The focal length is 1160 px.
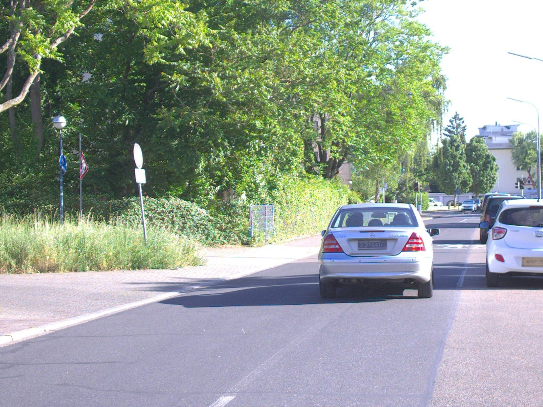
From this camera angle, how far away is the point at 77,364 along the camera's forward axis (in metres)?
11.4

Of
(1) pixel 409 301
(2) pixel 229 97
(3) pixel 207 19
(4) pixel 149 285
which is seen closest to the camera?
(1) pixel 409 301

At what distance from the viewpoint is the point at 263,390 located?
934cm

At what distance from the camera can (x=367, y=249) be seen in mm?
16085

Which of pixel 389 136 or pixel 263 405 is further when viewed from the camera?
pixel 389 136

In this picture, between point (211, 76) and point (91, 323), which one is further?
point (211, 76)

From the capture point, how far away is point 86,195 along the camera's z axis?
3587cm

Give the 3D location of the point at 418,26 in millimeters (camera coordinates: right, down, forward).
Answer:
(7513, -8995, 59409)

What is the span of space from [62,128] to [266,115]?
802cm

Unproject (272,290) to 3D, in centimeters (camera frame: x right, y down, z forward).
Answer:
(1, 157, 2106)

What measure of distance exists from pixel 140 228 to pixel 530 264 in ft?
41.9

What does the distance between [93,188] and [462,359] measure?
1040 inches

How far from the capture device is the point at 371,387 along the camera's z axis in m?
9.39

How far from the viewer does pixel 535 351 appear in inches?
456

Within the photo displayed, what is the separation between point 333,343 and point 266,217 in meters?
26.2

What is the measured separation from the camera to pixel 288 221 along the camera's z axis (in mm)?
42436

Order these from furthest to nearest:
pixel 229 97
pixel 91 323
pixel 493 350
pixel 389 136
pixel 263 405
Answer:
pixel 389 136 > pixel 229 97 > pixel 91 323 > pixel 493 350 > pixel 263 405

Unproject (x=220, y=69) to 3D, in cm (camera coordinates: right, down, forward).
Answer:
(-151, -393, 3428)

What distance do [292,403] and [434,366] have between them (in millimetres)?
2202

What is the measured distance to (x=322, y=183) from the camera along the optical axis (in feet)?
176

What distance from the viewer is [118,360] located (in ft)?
38.0

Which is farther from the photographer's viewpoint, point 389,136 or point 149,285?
point 389,136

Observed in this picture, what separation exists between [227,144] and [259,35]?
3.92 m
